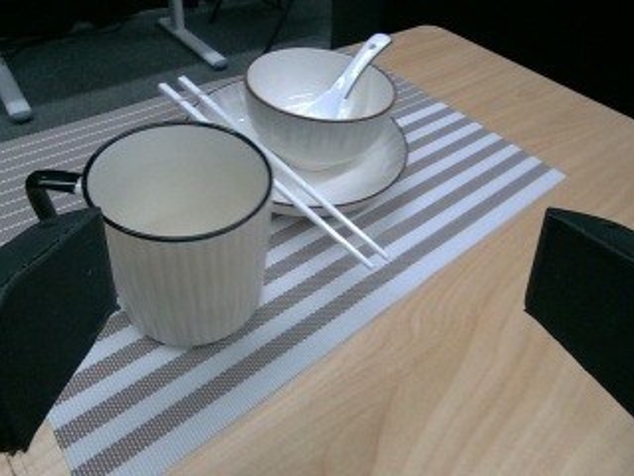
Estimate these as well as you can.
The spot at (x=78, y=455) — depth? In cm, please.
19.9 cm.
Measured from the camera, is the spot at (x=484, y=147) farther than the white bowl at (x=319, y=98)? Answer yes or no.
Yes.
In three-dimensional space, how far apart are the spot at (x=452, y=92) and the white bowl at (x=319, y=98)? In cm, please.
22.6 cm.
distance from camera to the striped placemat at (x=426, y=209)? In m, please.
0.359 m.
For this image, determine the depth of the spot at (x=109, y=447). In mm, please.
203 mm.
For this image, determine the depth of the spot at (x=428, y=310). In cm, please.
28.9 cm.
